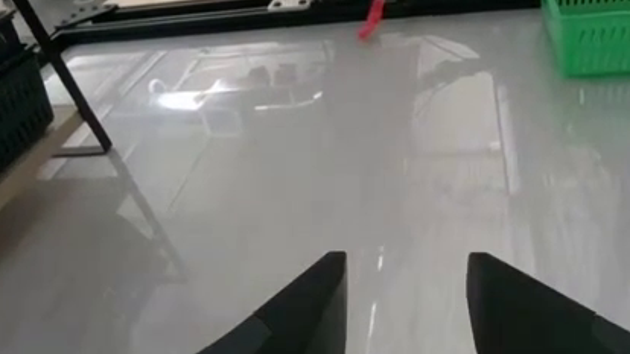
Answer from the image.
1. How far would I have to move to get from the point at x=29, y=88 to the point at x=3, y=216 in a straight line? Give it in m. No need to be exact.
0.10 m
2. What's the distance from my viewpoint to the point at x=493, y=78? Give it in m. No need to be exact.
0.40 m
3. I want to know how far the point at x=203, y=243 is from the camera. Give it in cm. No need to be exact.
32 cm
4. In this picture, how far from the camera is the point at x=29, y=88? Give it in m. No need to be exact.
0.37 m
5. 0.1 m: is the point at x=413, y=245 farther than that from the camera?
yep
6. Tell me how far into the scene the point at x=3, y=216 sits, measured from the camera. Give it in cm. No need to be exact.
40 cm
